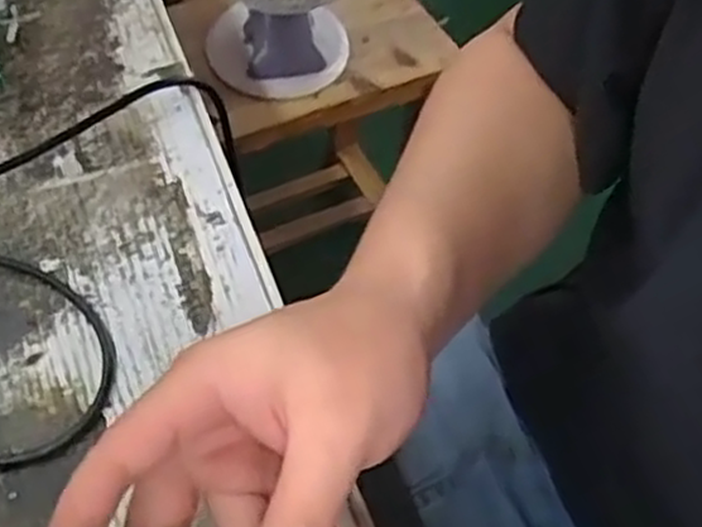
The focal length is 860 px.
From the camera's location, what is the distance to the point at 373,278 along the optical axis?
322 millimetres

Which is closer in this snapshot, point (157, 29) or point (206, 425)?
point (206, 425)

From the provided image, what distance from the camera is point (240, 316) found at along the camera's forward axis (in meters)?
0.373

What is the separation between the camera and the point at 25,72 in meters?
0.445

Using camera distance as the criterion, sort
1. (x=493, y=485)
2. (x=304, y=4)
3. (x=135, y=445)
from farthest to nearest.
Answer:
1. (x=304, y=4)
2. (x=493, y=485)
3. (x=135, y=445)

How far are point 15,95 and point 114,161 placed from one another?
73 mm

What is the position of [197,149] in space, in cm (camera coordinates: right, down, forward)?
(-7.7, -5.7, 42.3)

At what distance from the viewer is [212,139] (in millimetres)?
432

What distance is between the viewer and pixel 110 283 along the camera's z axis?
37.6 centimetres

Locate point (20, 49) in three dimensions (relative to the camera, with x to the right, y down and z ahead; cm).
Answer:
(-18.3, -11.9, 45.2)

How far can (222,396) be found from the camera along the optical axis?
27.3 cm

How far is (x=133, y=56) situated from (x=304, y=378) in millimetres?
266

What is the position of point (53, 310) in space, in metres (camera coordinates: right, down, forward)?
(-0.133, 0.021, 0.365)

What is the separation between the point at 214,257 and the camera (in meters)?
0.389

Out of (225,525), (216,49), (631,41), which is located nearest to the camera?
(225,525)

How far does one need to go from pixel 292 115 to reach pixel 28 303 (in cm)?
53.7

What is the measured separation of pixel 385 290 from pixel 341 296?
1.6cm

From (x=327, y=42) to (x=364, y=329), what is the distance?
25.99 inches

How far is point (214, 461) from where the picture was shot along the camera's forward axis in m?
0.281

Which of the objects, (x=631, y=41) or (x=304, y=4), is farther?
(x=304, y=4)

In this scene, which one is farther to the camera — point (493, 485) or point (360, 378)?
point (493, 485)

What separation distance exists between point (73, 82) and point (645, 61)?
0.899ft

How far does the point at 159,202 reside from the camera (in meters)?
0.403
